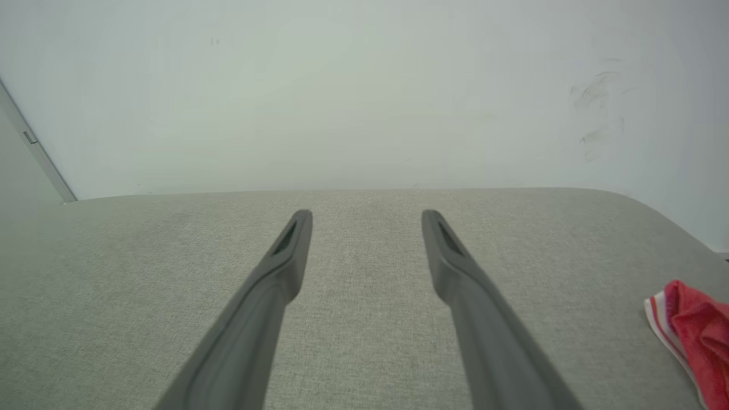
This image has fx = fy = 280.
estimated depth of the spot at pixel (416, 158): 61.9 cm.
the spot at pixel (556, 230) camera depth: 32.7 cm.
the spot at pixel (379, 145) distance to camera: 61.6 cm.
the spot at pixel (178, 145) z-depth: 69.1 cm.
the spot at pixel (178, 145) to the spot at pixel (630, 251) dist: 87.3 cm.
the spot at pixel (523, 300) z-depth: 24.3 cm.
distance between the spot at pixel (523, 300) and the spot at pixel (556, 230): 13.3 cm.
farther from viewpoint the spot at pixel (554, 121) vs the spot at pixel (630, 251): The spot at pixel (554, 121).
